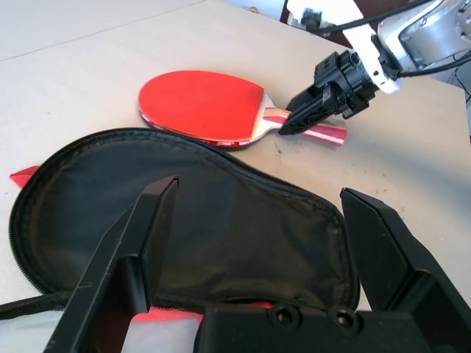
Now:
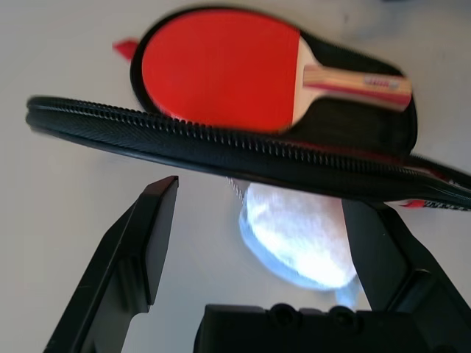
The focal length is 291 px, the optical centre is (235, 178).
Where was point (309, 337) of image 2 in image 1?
on the gripper
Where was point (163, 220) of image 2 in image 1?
on the gripper
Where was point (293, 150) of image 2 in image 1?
moved
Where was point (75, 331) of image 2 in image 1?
on the gripper
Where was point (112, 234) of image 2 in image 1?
on the gripper
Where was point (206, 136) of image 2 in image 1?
moved
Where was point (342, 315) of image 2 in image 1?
on the gripper
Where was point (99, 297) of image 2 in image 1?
on the gripper
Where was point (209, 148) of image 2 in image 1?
moved
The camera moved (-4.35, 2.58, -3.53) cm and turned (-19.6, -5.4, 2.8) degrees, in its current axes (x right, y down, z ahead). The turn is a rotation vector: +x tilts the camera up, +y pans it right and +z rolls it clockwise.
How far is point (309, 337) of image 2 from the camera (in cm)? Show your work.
Match in image 1: it moves with the camera, so can't triangulate
Depth ≈ 5.6 cm
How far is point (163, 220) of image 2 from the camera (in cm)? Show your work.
Match in image 1: it moves with the camera, so can't triangulate
Depth ≈ 10.5 cm
